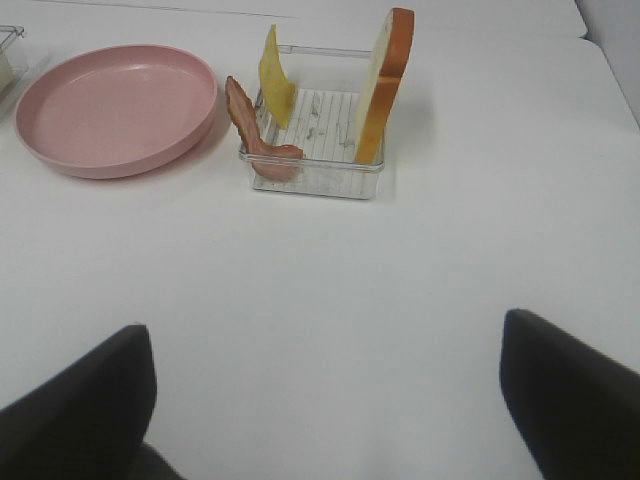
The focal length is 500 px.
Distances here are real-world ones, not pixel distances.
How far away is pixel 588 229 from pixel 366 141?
0.216 m

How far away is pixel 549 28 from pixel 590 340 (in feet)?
1.553

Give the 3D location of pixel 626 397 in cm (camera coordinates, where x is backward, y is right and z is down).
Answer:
(-7.9, 4.8, 2.8)

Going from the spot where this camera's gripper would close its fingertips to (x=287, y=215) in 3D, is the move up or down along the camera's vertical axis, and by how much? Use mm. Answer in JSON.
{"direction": "up", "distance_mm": 37}

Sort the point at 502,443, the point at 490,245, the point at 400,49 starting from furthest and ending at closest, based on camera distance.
the point at 490,245, the point at 400,49, the point at 502,443

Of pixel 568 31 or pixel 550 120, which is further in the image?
pixel 568 31

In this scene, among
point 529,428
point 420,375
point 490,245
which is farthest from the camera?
point 490,245

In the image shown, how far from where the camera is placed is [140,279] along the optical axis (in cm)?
41.8

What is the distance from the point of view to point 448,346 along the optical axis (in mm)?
380

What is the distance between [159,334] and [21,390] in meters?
0.098

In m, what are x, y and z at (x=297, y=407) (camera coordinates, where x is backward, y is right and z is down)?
(-0.349, -0.016, 0.129)

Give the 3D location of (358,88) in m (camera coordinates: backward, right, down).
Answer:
(-0.589, 0.045, -0.157)

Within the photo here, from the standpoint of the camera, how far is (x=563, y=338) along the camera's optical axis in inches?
3.98

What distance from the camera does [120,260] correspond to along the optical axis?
430 mm

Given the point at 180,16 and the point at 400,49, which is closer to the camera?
the point at 400,49

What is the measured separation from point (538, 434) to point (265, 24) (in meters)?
0.670

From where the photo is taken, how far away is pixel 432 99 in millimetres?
581

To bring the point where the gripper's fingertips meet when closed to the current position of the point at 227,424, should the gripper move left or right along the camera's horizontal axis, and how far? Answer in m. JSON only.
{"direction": "left", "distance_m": 0.063}

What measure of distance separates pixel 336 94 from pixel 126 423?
1.714ft

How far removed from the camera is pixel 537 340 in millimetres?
102

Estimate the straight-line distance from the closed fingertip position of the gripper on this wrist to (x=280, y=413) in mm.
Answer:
249

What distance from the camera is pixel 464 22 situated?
2.275 ft

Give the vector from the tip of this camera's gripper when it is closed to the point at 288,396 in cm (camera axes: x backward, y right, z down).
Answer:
(-23.4, -2.3, 9.2)

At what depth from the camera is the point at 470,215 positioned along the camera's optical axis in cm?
46.6

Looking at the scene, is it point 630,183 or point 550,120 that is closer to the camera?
point 630,183

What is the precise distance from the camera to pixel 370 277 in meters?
0.420

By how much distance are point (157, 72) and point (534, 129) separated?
1.425 ft
